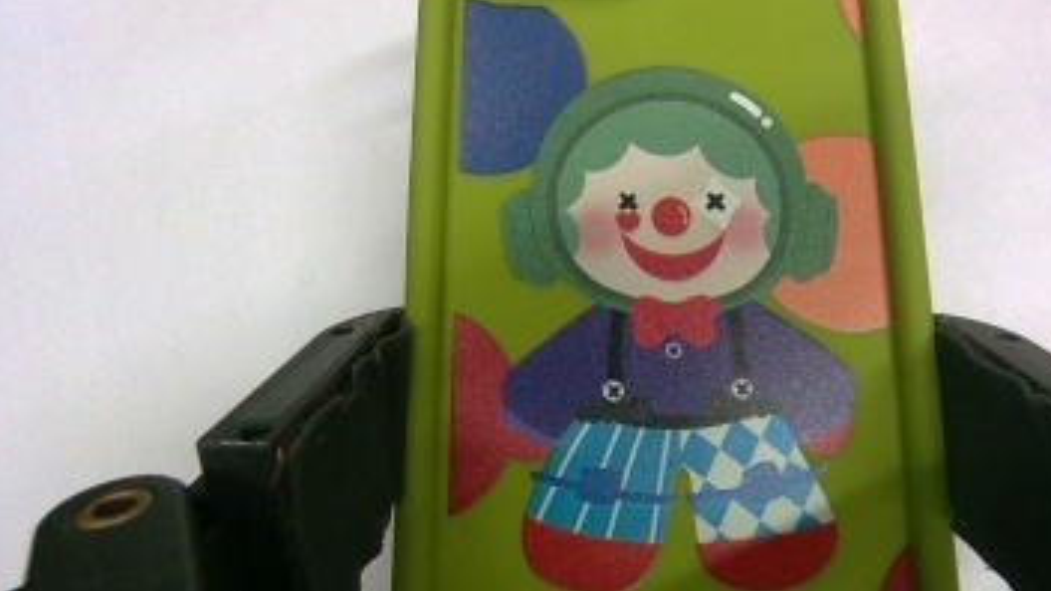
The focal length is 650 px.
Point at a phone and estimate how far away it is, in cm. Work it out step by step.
Pixel: (673, 329)
Edge pixels: (416, 328), (930, 328)
Apparent span = 930 − 416 = 514 px
Actual span ≈ 6.8 cm
Distance from the camera = focal length × actual span ÷ apparent span = 650 × 6.8 ÷ 514 = 8.6 cm
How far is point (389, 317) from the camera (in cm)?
8.6
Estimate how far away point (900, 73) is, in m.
0.092
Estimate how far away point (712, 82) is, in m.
0.093
